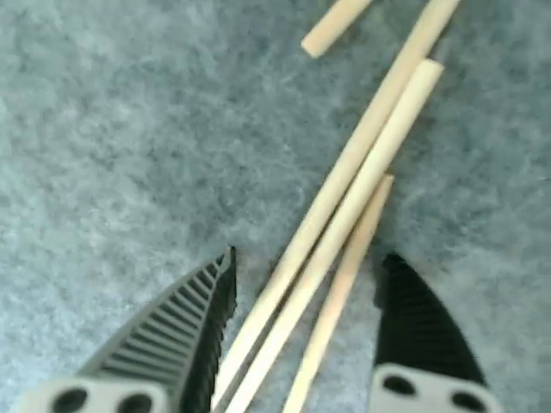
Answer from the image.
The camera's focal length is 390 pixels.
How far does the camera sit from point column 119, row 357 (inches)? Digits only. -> 3.3
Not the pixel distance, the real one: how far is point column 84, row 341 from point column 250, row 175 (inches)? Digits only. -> 3.4
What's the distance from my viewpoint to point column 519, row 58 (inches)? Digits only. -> 3.8
